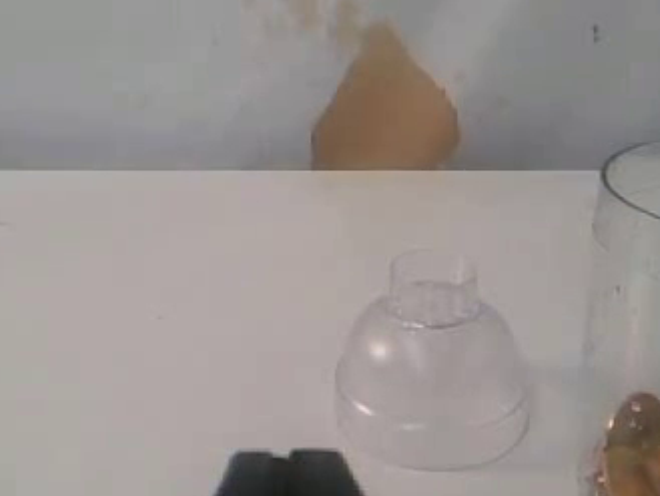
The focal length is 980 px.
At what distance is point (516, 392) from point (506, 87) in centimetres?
27.3

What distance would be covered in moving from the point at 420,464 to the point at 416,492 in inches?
0.53

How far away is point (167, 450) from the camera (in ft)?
1.195

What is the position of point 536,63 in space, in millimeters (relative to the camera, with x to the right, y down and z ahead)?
(121, -108, 589)

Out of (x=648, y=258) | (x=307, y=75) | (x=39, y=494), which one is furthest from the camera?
(x=307, y=75)

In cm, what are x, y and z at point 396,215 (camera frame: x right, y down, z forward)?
(3.6, -1.8, 54.4)

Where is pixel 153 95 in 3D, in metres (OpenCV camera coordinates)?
(-0.109, -0.094, 0.604)

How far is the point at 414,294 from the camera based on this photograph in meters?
0.383

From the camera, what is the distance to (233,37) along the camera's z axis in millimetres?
584

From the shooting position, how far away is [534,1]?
0.571m

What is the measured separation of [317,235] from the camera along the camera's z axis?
0.522 metres

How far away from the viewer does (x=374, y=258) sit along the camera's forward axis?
500mm

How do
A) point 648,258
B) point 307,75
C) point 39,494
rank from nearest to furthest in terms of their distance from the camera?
point 648,258 < point 39,494 < point 307,75

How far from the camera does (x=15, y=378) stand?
1.338ft

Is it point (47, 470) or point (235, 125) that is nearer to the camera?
point (47, 470)

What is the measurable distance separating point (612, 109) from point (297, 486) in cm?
53.7

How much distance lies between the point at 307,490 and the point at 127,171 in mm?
547

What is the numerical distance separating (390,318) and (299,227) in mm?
172

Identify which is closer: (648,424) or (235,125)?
(648,424)

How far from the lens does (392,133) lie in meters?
0.612

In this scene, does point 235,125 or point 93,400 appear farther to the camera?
point 235,125

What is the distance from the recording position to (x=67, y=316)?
0.452m

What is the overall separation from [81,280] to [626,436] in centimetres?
29.1
